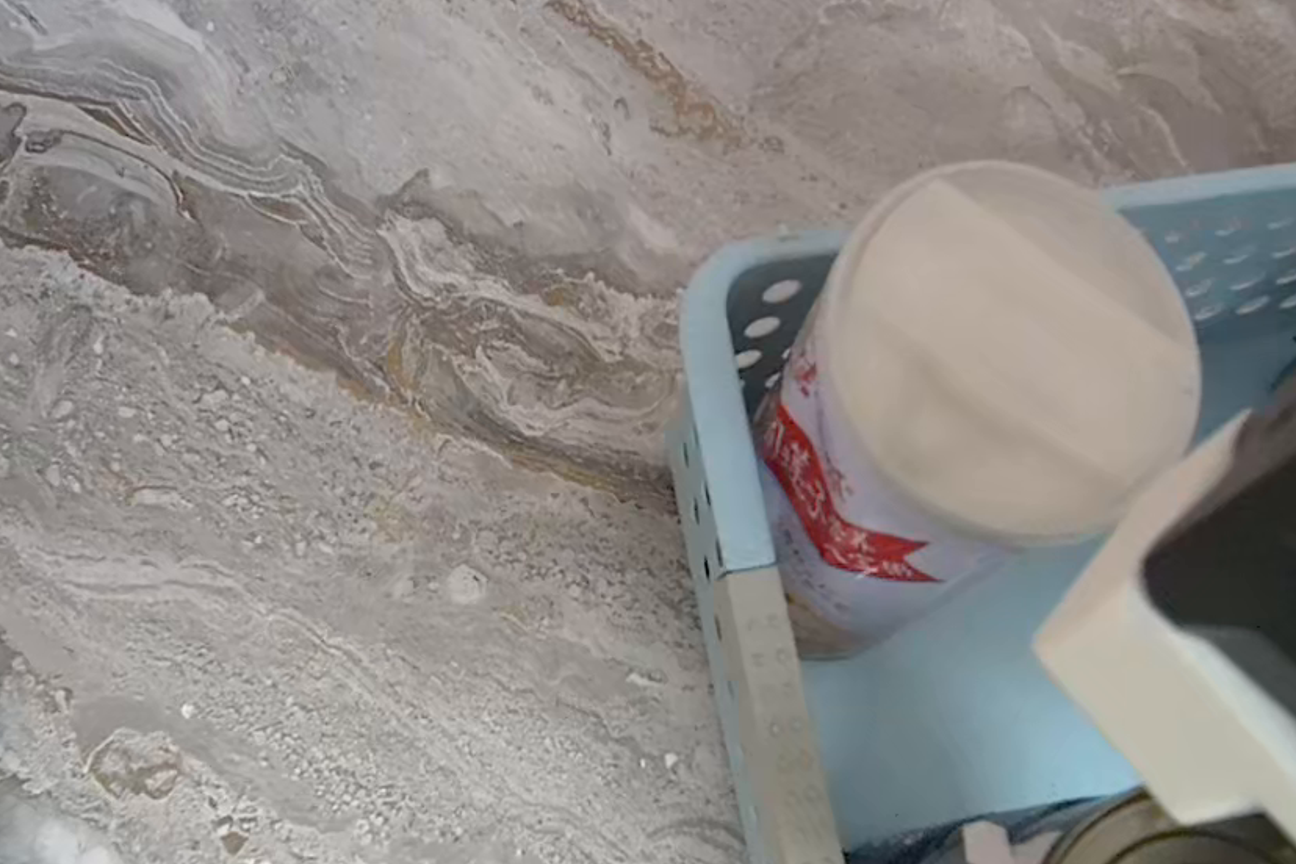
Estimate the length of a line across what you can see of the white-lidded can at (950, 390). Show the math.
Actual size ~ 5.8 cm
Edges: (865, 218), (1026, 545)
Apparent size = sqrt((1026 - 865)**2 + (545 - 218)**2) = 364 px
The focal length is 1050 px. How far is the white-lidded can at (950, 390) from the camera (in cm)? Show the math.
Depth = focal length * actual size / apparent size = 1050 * 5.8 / 364 = 16.7 cm
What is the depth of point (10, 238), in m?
0.28
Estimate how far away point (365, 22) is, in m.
0.31
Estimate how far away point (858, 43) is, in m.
0.33
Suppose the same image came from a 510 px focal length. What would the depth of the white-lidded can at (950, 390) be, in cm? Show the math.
Depth = focal length * actual size / apparent size = 510 * 5.8 / 364 = 8.1 cm
